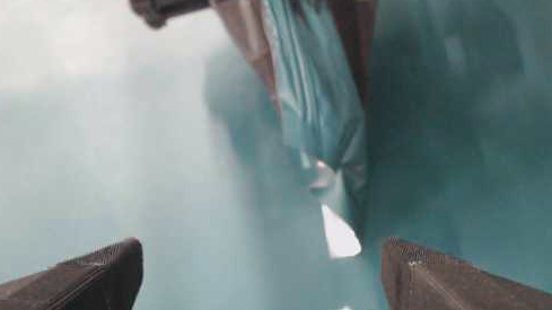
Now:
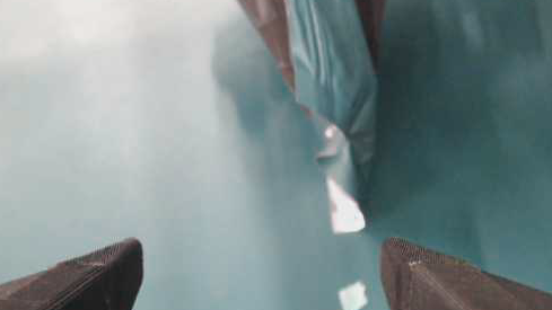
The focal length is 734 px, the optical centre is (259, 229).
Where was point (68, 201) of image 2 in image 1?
[63, 228]
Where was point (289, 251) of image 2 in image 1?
[282, 273]
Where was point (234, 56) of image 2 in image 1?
[224, 84]
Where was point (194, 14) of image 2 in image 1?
[185, 44]
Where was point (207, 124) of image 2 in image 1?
[199, 150]
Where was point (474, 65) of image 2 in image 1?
[458, 89]
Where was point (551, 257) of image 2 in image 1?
[537, 273]
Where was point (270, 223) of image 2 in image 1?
[262, 246]
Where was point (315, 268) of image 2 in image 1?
[307, 289]
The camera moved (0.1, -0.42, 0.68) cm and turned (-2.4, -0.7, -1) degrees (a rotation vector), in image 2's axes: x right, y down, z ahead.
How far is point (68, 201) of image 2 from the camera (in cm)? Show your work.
Match in image 1: (63, 228)
Lens distortion: small
Corrected for the turn = (63, 228) rotated by (2.4, 0.7, 1) degrees = (73, 194)
Parallax in y = 194 - 201 = -7 px, too small to triangulate
Depth ≈ 39.1 cm
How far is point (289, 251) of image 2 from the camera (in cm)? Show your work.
Match in image 1: (282, 273)
Lens distortion: small
Corrected for the turn = (282, 273) rotated by (2.4, 0.7, 1) degrees = (290, 243)
Parallax in y = 243 - 251 = -8 px, too small to triangulate
Depth ≈ 35.6 cm
